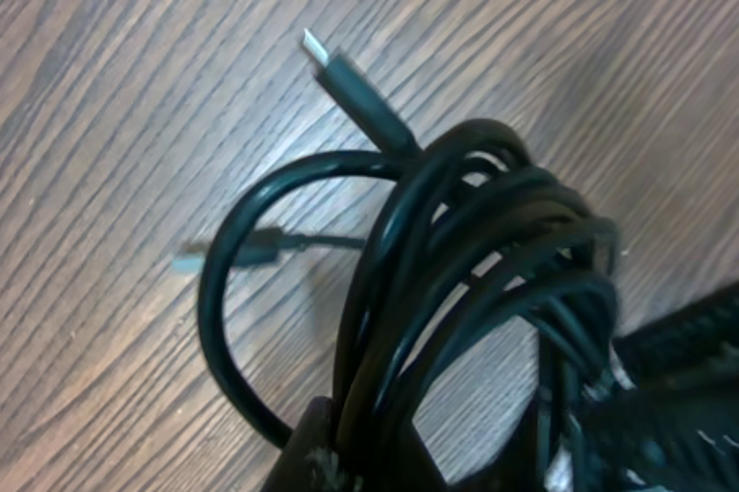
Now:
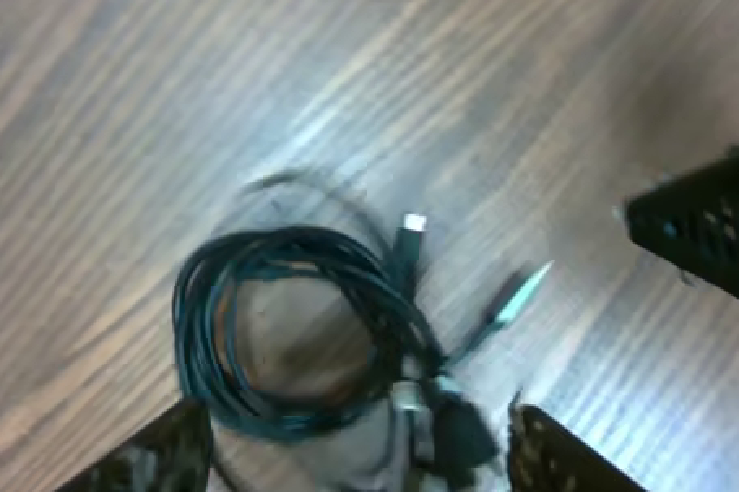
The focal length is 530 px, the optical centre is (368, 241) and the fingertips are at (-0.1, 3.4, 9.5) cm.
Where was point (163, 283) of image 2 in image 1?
[128, 352]
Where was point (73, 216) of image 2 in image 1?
[31, 283]
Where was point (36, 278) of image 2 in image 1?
out of view
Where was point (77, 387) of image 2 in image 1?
[43, 463]
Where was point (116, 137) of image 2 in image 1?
[73, 195]
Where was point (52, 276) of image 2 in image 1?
[12, 349]
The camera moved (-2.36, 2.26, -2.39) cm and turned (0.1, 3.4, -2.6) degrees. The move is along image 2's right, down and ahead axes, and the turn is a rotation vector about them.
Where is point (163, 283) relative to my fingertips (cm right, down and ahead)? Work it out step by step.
Same point in image 1: (128, 352)
Lens distortion: small
With the camera's turn undone = (128, 352) rotated by (-0.1, -3.4, 2.6) degrees = (84, 344)
Shift in x = 84 - 163 = -79 px
Pixels from centre = 84 - 368 = -284 px
Depth = (focal length * move right - pixels from centre * move ahead) / shift = (530 * (-2.36) - (-284) * (-2.39)) / (-79) = (-1250.8 - 678.76) / (-79) = -1929.56 / (-79) = 24.4 cm
Right of the camera = (x - centre x) * depth / focal length = (163 - 368) * 24.4 / 530 = -9.4 cm
Down from the camera = (y - centre y) * depth / focal length = (283 - 241) * 24.4 / 530 = 1.9 cm
From the fingertips = (right, down, depth) - fingertips = (-9.4, 1.9, 24.4) - (-0.1, 3.4, 9.5) = (-9.3, -1.5, 14.9) cm
Between the fingers? no
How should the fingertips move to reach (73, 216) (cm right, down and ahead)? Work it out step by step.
Same point in image 1: (31, 283)
Lens distortion: small
With the camera's turn undone = (31, 283) rotated by (-0.1, -3.4, 2.6) degrees = (-17, 269)
Shift in x = -17 - 73 = -90 px
Pixels from centre = -17 - 368 = -385 px
Depth = (focal length * move right - pixels from centre * move ahead) / shift = (530 * (-2.36) - (-385) * (-2.39)) / (-90) = (-1250.8 - 920.15) / (-90) = -2170.95 / (-90) = 24.1 cm
Right of the camera = (x - centre x) * depth / focal length = (73 - 368) * 24.1 / 530 = -13.4 cm
Down from the camera = (y - centre y) * depth / focal length = (216 - 241) * 24.1 / 530 = -1.1 cm
From the fingertips = (right, down, depth) - fingertips = (-13.4, -1.1, 24.1) - (-0.1, 3.4, 9.5) = (-13.3, -4.5, 14.6) cm
Between the fingers? no
